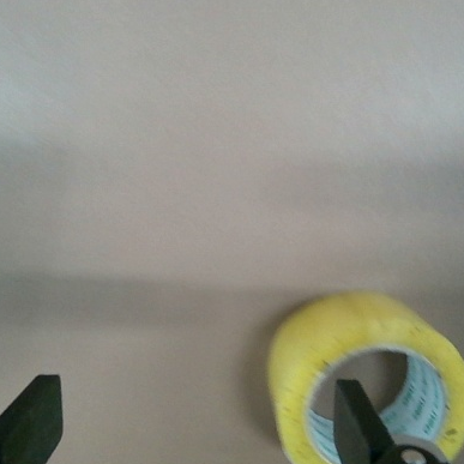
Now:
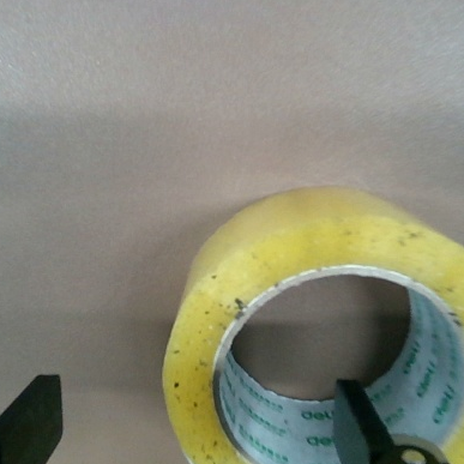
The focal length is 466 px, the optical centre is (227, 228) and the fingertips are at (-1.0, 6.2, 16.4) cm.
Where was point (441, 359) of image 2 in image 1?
[428, 396]
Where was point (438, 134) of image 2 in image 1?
[428, 261]
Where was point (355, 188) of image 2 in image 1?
[378, 292]
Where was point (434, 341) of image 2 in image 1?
[424, 385]
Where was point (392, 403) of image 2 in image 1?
[397, 422]
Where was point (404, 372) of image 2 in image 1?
[404, 403]
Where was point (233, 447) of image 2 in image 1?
[312, 446]
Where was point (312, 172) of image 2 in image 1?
[352, 281]
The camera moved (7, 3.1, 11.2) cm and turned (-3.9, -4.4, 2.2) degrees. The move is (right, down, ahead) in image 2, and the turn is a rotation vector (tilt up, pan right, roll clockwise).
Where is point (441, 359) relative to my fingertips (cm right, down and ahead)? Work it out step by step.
Match in image 1: (428, 396)
Lens distortion: small
With the camera's turn undone = (428, 396) rotated by (3.9, 4.4, -2.2) degrees = (473, 358)
Disparity in x = 473 - 441 = 32 px
Pixels from centre = 473 - 227 = 246 px
Depth = (focal length × move right - pixels from centre × move ahead) / disparity = (466 × 7 - 246 × 11.2) / 32 = (3262 - 2755.2) / 32 = 506.8 / 32 = 15.8 cm
Right of the camera = (x - centre x) × depth / focal length = (441 - 227) × 15.8 / 466 = 7.3 cm
Down from the camera = (y - centre y) × depth / focal length = (359 - 228) × 15.8 / 466 = 4.4 cm
From the fingertips = (right, down, depth) - fingertips = (7.3, 4.4, 15.8) - (-1.0, 6.2, 16.4) = (8.3, -1.8, -0.6) cm
Would closing now pinch that exact spot? no
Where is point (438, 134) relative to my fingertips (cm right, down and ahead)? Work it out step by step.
Match in image 1: (428, 261)
Lens distortion: small
With the camera's turn undone = (428, 261) rotated by (3.9, 4.4, -2.2) degrees = (472, 221)
Disparity in y = 221 - 134 = 87 px
Pixels from centre = 221 - 228 = -7 px
Depth = (focal length × move down - pixels from centre × move ahead) / disparity = (466 × 3.1 - (-7) × 11.2) / 87 = (1444.6 - (-78.4)) / 87 = 1523 / 87 = 17.5 cm
Right of the camera = (x - centre x) × depth / focal length = (438 - 227) × 17.5 / 466 = 7.9 cm
Down from the camera = (y - centre y) × depth / focal length = (134 - 228) × 17.5 / 466 = -3.5 cm
From the fingertips = (right, down, depth) - fingertips = (7.9, -3.5, 17.5) - (-1.0, 6.2, 16.4) = (8.9, -9.7, 1.1) cm
Would closing now pinch that exact spot? no
